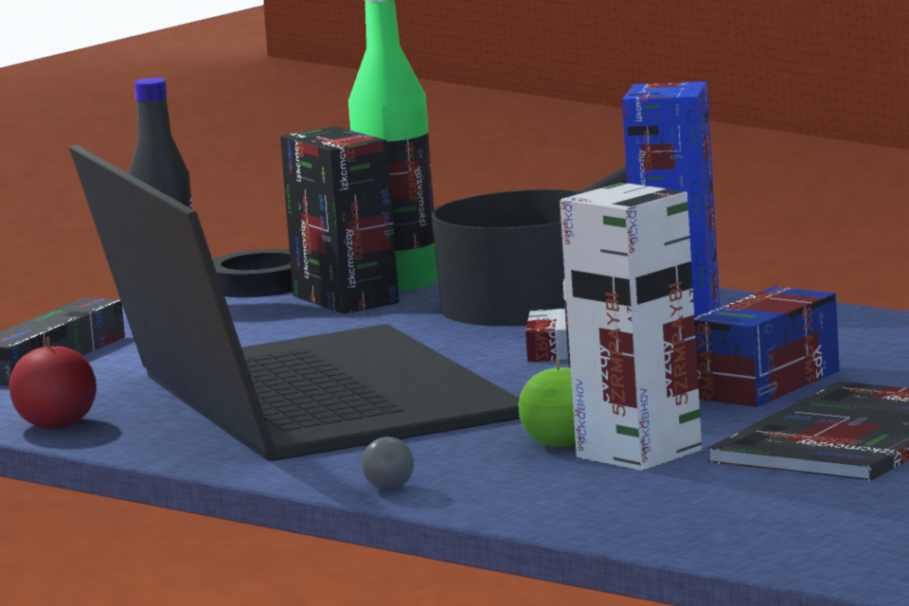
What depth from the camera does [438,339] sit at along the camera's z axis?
368.6cm

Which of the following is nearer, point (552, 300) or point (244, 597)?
point (552, 300)

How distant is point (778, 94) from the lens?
774.4cm

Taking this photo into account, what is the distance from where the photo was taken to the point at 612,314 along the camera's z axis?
319.2 cm

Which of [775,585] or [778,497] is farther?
[778,497]

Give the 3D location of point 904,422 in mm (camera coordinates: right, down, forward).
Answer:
(370, 98, 3248)

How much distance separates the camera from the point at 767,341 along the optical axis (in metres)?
3.377

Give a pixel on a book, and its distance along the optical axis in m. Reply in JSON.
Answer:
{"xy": [828, 434], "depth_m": 3.230}

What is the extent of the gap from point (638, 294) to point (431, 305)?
665mm

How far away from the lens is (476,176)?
24.726ft

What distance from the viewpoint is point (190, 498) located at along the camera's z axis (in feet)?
10.761

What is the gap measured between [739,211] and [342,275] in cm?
332.9

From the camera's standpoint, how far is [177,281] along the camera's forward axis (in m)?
3.369

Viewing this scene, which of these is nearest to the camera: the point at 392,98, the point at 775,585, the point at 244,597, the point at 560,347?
the point at 775,585

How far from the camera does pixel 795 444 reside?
3207 mm

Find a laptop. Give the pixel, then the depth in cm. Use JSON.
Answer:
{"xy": [287, 375], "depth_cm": 354.1}

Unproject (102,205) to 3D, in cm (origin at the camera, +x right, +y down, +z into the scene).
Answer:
(-31.4, -8.7, 352.8)

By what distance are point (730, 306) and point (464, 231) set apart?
1.208ft

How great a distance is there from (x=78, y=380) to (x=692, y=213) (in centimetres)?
60.4
